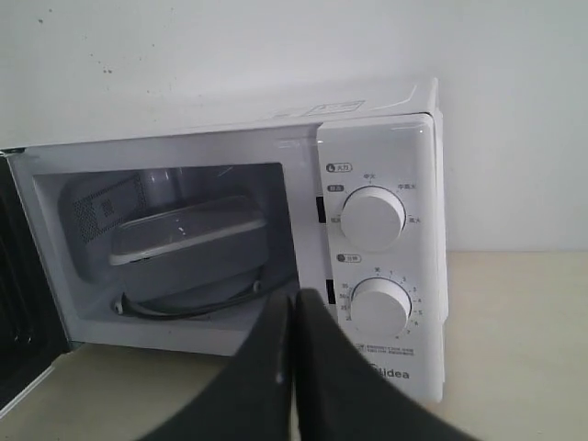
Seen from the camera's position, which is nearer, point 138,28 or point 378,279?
point 378,279

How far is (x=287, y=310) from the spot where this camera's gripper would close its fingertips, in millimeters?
20

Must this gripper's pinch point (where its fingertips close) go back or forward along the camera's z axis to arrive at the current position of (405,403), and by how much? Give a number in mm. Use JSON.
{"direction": "back", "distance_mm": 52}

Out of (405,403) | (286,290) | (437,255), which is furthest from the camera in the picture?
(286,290)

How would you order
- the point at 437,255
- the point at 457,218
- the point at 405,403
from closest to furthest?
the point at 405,403
the point at 437,255
the point at 457,218

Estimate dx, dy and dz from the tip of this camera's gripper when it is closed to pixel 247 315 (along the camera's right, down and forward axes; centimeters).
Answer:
(-4.7, 9.1, 36.4)

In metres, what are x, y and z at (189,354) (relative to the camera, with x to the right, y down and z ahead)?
(-0.116, 0.173, 0.513)

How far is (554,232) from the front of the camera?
59.4cm

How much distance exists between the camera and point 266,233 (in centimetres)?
54.7

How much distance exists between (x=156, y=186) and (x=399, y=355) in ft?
1.467

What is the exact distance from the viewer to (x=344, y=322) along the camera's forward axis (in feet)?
1.209

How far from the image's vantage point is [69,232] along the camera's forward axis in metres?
0.531

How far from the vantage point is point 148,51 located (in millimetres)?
649

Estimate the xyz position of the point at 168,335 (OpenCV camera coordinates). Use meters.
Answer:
(-0.134, 0.146, 0.492)

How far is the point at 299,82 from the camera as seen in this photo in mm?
608

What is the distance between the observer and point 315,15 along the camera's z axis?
56.2cm

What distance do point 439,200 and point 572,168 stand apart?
304 millimetres

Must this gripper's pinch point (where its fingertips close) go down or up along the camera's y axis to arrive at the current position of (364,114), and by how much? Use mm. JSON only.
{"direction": "up", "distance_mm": 97}

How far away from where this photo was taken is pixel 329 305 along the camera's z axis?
39.4cm

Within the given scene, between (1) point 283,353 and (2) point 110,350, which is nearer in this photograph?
(1) point 283,353

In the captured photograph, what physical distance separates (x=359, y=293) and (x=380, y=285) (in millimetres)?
17

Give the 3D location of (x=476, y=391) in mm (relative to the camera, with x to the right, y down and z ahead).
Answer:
(162, 169, 404)

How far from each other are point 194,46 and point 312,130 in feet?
1.128

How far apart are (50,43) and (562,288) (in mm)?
784

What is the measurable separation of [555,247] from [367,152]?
0.420m

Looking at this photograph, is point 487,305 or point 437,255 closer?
point 437,255

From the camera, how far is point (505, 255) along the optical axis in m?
0.629
